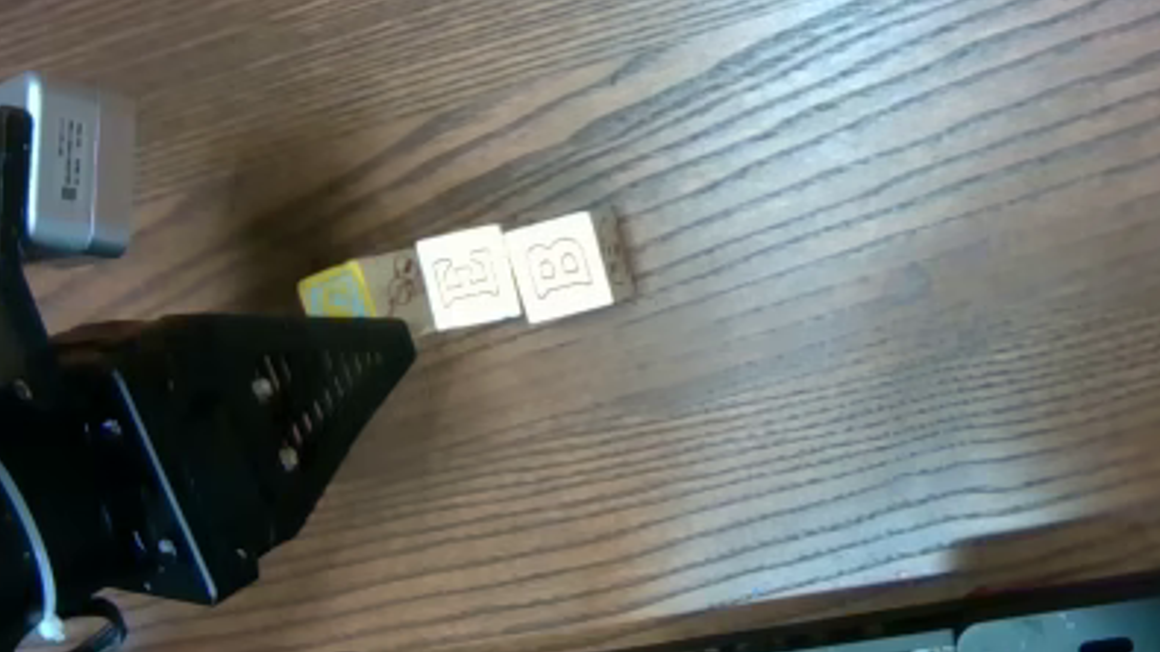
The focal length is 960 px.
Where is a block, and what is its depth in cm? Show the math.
Position in the image: (459, 259)
Edge pixels: (457, 234), (479, 325)
Apparent size = √((479 - 457)² + (325 - 234)²) = 94 px
Actual size ≈ 3.0 cm
Depth = focal length · actual size / apparent size = 960 · 3.0 / 94 = 30.6 cm
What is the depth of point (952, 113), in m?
0.296
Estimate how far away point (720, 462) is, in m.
0.336
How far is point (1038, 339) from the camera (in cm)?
30.5
